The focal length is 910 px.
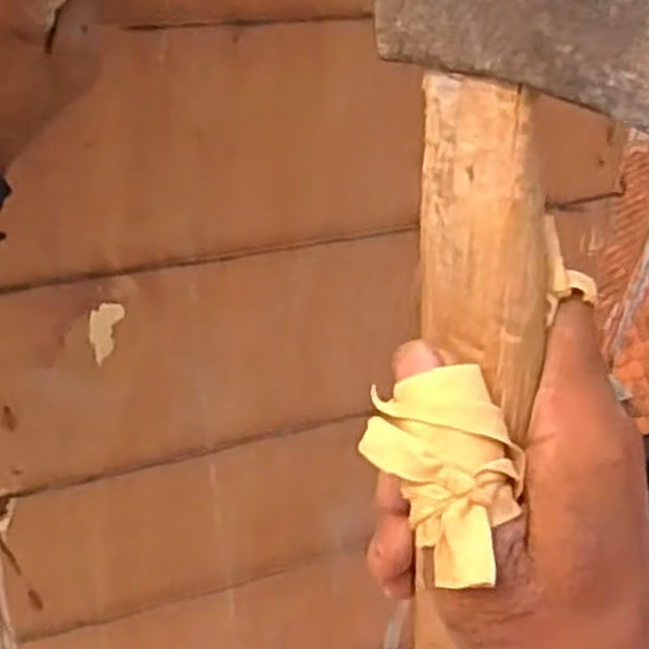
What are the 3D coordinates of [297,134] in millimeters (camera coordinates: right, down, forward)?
(-13, -99, 472)

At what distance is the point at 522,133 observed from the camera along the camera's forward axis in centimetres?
24.0

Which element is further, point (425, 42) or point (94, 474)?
point (94, 474)

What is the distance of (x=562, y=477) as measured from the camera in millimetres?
246

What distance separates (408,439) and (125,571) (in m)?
0.38

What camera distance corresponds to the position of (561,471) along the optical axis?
24.7cm

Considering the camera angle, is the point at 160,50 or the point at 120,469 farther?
the point at 120,469

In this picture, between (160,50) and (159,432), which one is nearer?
(160,50)

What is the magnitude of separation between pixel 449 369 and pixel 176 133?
23.8 centimetres

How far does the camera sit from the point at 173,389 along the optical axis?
518 millimetres

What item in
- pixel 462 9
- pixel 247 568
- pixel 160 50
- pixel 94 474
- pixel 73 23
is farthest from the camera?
pixel 247 568

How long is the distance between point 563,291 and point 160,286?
268 mm

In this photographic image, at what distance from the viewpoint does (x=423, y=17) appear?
241 mm

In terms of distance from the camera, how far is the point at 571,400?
253 millimetres

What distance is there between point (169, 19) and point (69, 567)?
1.059ft

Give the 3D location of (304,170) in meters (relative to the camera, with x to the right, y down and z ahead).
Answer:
(-0.010, -0.082, 0.481)

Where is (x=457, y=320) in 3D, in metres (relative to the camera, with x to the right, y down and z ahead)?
(0.038, -0.001, 0.259)

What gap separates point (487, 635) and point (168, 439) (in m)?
0.32

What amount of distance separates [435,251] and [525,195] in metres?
0.03

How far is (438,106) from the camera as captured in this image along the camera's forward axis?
0.821 ft

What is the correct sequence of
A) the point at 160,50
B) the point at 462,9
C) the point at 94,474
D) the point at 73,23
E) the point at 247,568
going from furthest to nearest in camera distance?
the point at 247,568
the point at 94,474
the point at 160,50
the point at 73,23
the point at 462,9

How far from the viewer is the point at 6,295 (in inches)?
17.71

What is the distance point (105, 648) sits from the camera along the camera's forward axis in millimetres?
605
